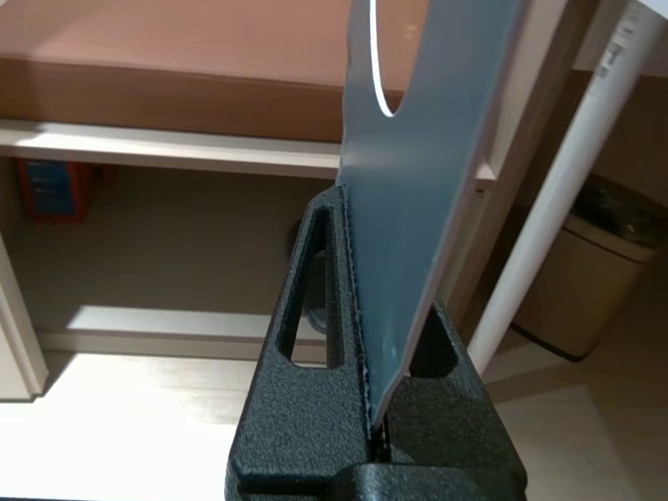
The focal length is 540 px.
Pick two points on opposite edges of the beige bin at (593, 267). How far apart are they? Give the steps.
Physical size ≈ 33.1 cm
Edge pixels: (549, 348), (635, 192)
Size in the image = √((635 − 549)² + (348 − 192)²) = 178 px
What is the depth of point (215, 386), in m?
0.930
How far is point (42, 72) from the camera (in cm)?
67.2
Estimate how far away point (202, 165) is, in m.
0.697
